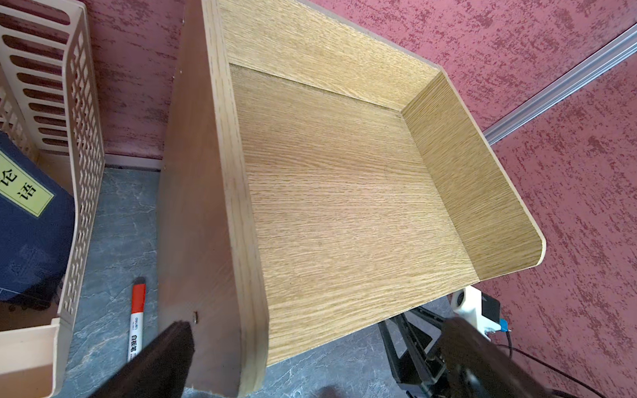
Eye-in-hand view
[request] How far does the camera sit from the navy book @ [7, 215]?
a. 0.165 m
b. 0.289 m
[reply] b.
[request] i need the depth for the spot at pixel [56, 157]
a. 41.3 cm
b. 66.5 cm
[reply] a.
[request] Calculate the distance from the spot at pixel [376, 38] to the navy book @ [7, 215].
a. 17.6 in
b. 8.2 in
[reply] a.
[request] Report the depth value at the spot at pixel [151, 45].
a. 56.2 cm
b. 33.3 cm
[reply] b.
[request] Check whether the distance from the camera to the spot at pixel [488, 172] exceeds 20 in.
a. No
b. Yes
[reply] a.
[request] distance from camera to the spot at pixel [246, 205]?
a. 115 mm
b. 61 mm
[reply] a.
